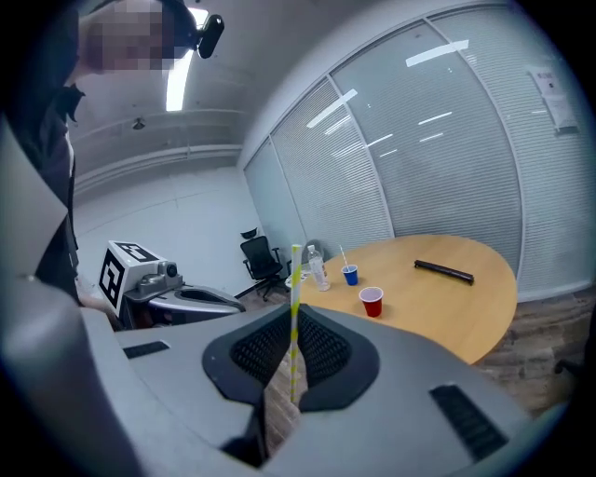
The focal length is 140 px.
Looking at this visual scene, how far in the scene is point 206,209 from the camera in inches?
93.44

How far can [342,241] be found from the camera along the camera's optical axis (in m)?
1.549

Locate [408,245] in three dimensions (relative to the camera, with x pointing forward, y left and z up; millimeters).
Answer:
(761, -700, -67)

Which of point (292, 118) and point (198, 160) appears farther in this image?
point (198, 160)

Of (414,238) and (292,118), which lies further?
(292,118)

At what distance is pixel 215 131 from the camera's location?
2.311 meters

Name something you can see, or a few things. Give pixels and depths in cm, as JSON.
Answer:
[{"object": "straw", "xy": [294, 299], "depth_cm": 10.2}]

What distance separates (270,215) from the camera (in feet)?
8.185

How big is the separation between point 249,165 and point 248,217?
105.7cm

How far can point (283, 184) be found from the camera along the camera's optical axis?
1.968 meters

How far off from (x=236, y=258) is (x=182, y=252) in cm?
101.5

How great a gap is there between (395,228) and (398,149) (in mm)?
656

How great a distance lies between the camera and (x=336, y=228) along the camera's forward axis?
1550mm

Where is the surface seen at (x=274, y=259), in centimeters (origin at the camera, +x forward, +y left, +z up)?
(274.3, 48.5, -48.6)

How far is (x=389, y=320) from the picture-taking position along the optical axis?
0.343 meters

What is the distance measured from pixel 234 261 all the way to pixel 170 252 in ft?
3.880

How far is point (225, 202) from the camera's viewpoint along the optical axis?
2594mm
